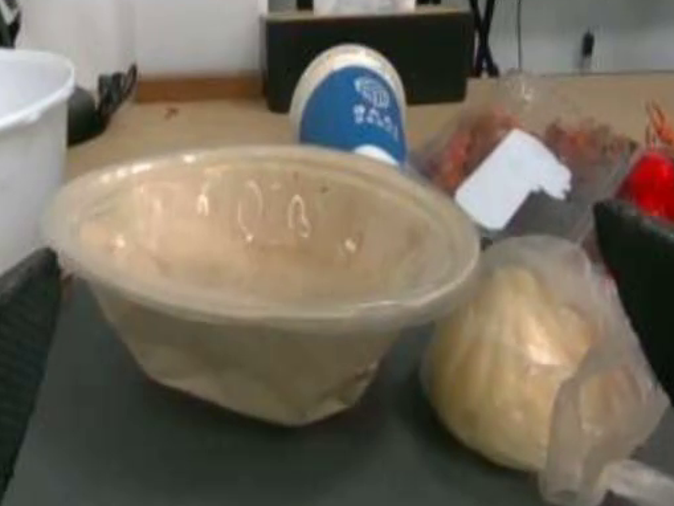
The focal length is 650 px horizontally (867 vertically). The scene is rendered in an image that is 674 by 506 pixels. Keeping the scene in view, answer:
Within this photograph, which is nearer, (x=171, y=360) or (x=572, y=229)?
(x=171, y=360)

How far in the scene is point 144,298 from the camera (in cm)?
22.6

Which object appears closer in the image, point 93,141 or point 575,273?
point 575,273

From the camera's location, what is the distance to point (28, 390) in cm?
10.1

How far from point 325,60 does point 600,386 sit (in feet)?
0.906

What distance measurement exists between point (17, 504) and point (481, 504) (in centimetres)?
17.9

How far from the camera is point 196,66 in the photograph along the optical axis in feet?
2.405

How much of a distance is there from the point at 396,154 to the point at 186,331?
0.657 ft

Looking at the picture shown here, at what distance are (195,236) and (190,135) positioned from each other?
0.304 meters

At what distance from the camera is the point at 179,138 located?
623mm

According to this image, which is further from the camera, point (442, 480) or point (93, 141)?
point (93, 141)

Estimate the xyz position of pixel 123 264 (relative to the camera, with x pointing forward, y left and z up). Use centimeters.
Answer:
(31.2, 10.6, -0.4)

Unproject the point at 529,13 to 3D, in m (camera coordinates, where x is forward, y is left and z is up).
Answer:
(2.838, -0.820, 0.779)

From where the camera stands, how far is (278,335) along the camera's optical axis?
0.236 meters

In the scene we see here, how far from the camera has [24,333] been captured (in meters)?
0.099

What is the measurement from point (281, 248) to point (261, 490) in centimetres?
11.0

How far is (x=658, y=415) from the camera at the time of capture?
10.26 inches

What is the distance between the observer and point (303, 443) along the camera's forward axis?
279 mm

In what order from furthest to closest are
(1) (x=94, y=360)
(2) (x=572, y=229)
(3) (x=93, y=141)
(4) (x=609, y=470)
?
(3) (x=93, y=141) > (2) (x=572, y=229) > (1) (x=94, y=360) > (4) (x=609, y=470)

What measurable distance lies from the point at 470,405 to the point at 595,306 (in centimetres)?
5.8

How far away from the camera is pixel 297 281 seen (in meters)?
0.329

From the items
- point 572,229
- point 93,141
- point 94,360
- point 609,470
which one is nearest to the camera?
point 609,470

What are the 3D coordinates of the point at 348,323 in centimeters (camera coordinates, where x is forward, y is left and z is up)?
(22.2, -0.3, -1.8)
